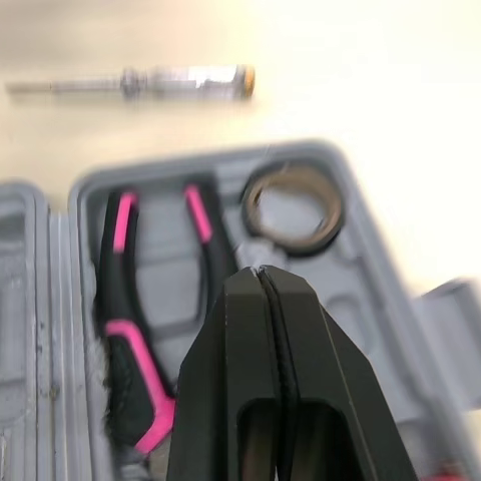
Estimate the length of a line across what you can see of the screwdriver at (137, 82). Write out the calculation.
Real size ≈ 13.1 cm
Edges: (15, 82), (254, 82)
Size in pixels = 254 - 15 = 239 px
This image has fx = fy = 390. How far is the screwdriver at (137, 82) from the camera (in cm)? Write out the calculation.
Distance from the camera = focal length * real size / size in pixels = 390 * 13.1 / 239 = 21.4 cm
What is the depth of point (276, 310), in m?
0.072
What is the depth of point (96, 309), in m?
0.141
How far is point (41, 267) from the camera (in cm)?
14.2
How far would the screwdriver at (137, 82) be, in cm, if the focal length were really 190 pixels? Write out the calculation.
Distance from the camera = focal length * real size / size in pixels = 190 * 13.1 / 239 = 10.4 cm
